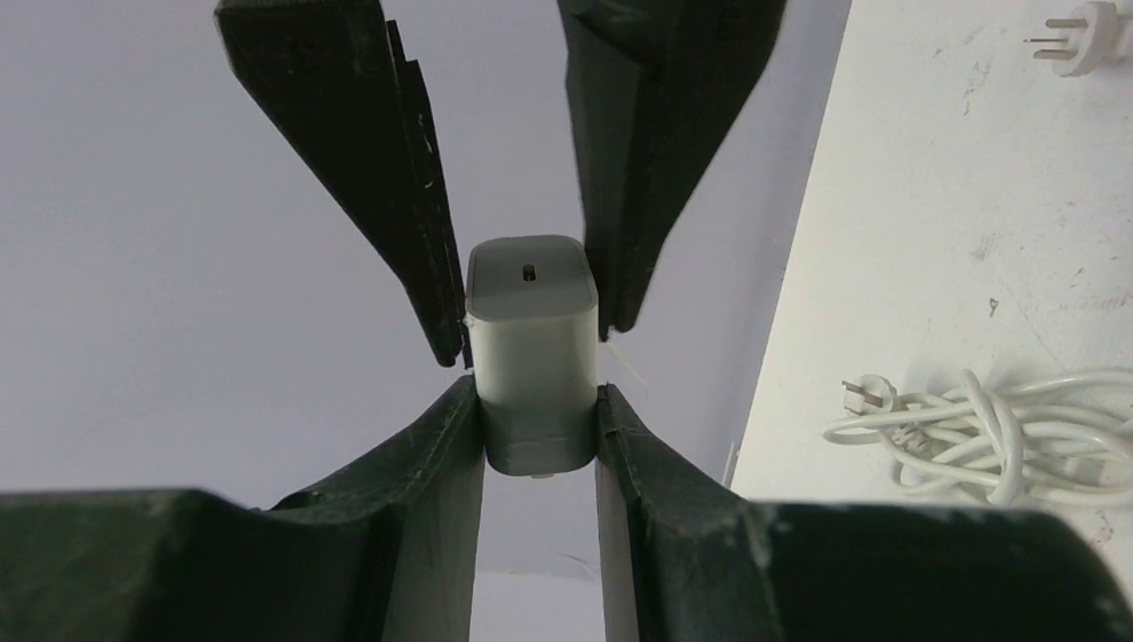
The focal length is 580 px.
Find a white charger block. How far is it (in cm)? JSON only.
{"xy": [532, 293], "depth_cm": 11.6}
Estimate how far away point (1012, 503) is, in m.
0.292
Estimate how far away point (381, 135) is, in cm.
9.5
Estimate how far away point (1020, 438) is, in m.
0.274
